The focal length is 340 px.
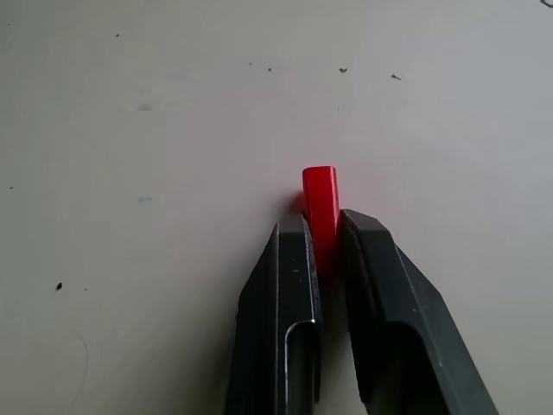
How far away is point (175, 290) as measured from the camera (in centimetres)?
9.7

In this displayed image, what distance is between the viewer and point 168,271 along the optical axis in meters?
0.100

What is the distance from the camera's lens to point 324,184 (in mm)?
99

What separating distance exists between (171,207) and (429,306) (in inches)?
3.14

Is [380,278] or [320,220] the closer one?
[380,278]

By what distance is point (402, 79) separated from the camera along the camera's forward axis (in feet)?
0.458

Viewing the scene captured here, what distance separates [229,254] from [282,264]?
0.035m

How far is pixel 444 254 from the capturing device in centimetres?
9.9

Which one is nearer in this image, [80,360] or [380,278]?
[380,278]

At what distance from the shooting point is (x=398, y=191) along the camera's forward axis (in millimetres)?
110

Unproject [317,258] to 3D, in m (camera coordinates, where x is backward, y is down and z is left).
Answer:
(-0.093, 0.014, -0.012)

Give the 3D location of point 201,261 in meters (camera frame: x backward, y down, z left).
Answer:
(-0.101, 0.016, 0.021)

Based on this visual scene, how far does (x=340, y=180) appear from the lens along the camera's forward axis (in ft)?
0.365

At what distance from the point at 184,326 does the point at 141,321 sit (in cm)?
1.2

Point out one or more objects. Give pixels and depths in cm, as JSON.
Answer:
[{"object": "cap", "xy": [321, 203], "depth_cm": 9.7}]

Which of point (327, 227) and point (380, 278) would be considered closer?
point (380, 278)

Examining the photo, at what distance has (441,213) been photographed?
0.350 ft

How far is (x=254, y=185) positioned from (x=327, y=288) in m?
0.041
